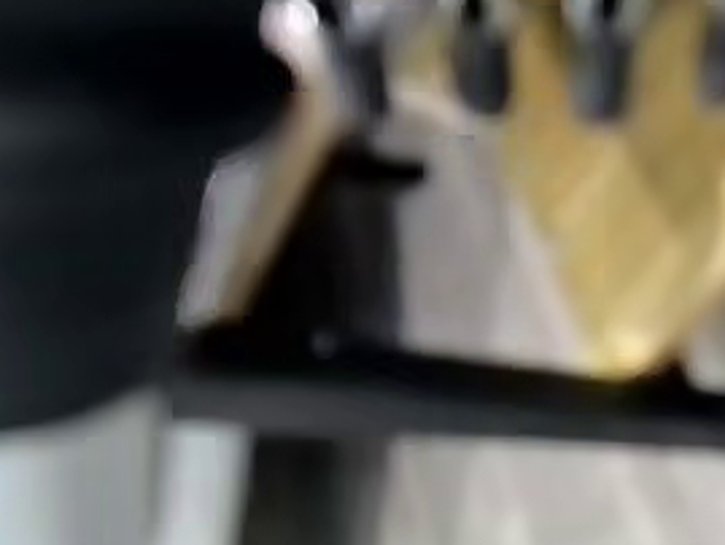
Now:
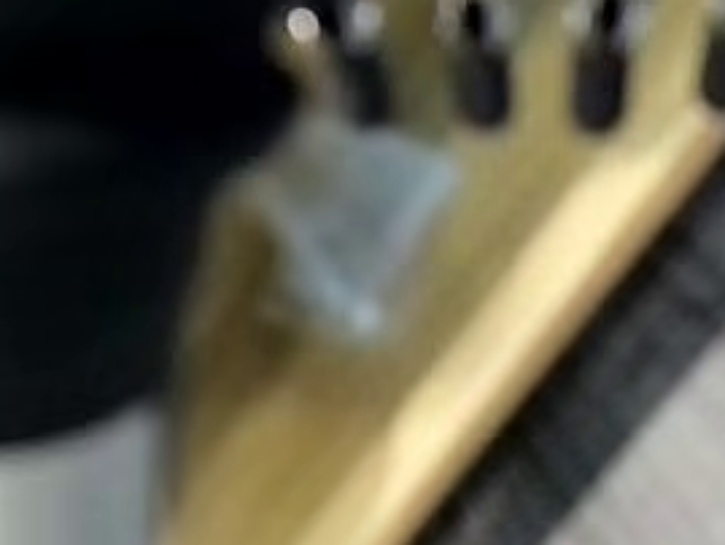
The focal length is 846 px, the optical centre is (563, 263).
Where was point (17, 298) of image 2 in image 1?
on the gripper
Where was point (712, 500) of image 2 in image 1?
out of view
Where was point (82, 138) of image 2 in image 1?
on the gripper
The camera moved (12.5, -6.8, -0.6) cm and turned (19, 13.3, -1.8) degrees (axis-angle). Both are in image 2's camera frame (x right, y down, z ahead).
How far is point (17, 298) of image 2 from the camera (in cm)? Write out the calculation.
Same point in image 1: it moves with the camera, so can't triangulate
Estimated depth ≈ 9.1 cm
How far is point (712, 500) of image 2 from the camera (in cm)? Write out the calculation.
Same point in image 1: out of view, so can't triangulate
Estimated depth ≈ 36.8 cm
